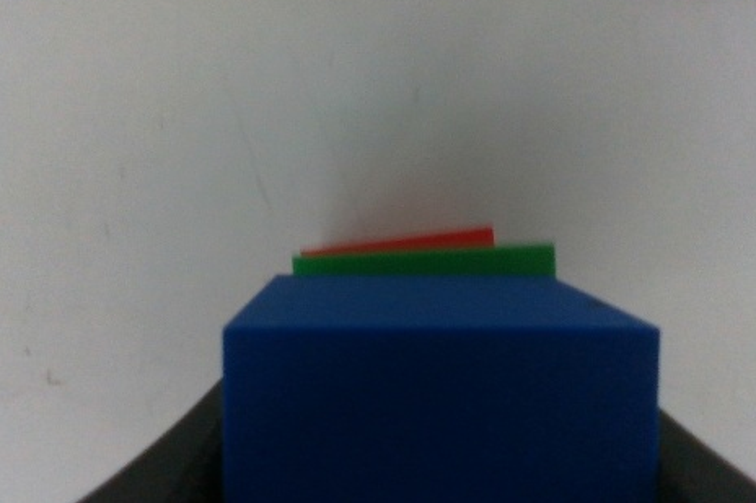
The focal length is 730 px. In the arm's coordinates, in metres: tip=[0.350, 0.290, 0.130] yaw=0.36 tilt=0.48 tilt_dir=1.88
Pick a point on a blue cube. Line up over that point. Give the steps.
Blue cube: at (439, 406)
Where the gripper would land: (412, 444)
Error right in the image ≈ 0.002 m
Error up in the image ≈ 0.008 m
Image right, in the arm's axes = (cos(yaw), sin(yaw)) = (cos(0.36), sin(0.36)) = (0.936, 0.352)
Image up, in the arm's axes = (-sin(yaw), cos(yaw)) = (-0.352, 0.936)
Move = error right × image right + error up × image up = 0.002 × (0.936, 0.352) + 0.008 × (-0.352, 0.936) = (-0.001, 0.008) m
Target = tip + move = (0.350, 0.290) + (-0.001, 0.008) = (0.349, 0.298) m
Distance to move = √((-0.001)² + 0.008²) = 0.008 m
Already lined up (within 0.02 m)? 0.008 < 0.02, so yes
